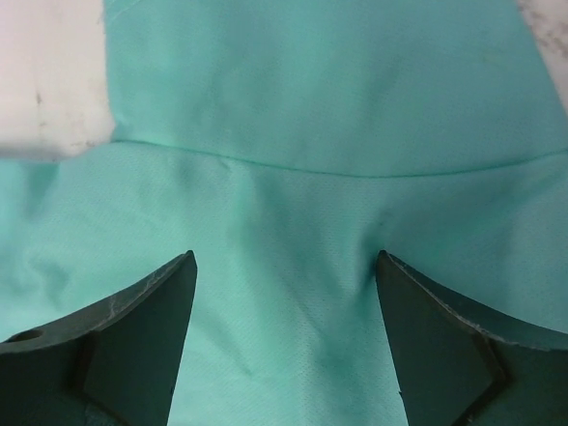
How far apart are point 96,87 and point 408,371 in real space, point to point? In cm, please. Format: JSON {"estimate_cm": 18.6}
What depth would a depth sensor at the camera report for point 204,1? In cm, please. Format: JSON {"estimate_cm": 16.3}
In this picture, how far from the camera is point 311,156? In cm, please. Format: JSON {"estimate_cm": 15.7}
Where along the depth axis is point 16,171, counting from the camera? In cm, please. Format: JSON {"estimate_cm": 20.6}
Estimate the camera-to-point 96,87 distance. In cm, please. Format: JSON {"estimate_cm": 18.7}
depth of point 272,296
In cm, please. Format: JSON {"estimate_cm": 17.1}
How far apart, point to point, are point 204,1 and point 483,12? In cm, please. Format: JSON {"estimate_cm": 11.2}
